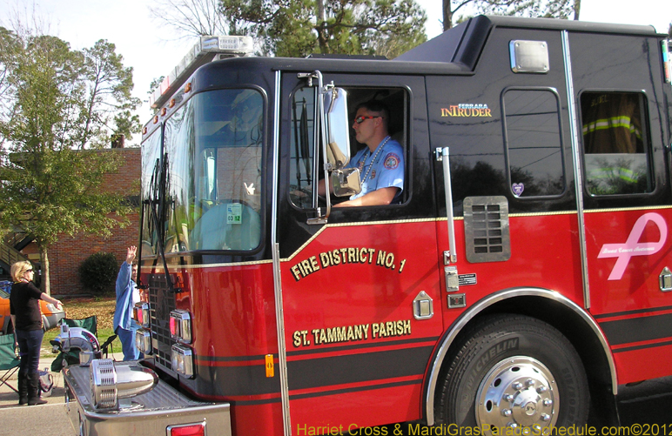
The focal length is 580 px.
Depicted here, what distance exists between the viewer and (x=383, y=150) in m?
3.78

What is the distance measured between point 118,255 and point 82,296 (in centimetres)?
212

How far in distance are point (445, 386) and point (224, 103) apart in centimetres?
215

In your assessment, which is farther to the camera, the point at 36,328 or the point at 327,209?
the point at 36,328

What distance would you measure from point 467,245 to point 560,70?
1409mm

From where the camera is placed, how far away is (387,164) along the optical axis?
367 centimetres

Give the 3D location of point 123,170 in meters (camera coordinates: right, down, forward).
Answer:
(-8.51, -1.91, 23.34)

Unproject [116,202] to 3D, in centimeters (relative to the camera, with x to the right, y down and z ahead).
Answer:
(-662, -47, 1759)

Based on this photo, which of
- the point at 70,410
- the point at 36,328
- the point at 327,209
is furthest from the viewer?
the point at 36,328

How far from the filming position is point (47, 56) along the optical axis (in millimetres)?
17662

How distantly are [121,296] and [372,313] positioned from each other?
439 cm

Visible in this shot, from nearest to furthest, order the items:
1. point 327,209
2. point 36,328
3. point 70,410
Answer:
point 327,209 < point 70,410 < point 36,328

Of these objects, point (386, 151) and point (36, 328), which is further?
point (36, 328)

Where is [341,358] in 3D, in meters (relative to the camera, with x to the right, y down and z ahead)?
(0.03, 0.81, 3.33)

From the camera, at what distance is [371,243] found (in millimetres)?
3404

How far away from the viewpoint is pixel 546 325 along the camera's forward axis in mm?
3850

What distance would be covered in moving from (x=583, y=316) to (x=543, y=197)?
810mm

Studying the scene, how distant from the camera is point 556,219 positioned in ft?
12.6

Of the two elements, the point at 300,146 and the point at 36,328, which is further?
the point at 36,328

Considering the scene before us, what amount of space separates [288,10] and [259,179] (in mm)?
10184

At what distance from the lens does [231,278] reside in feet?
10.4

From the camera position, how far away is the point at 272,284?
10.4 feet

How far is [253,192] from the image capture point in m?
3.26
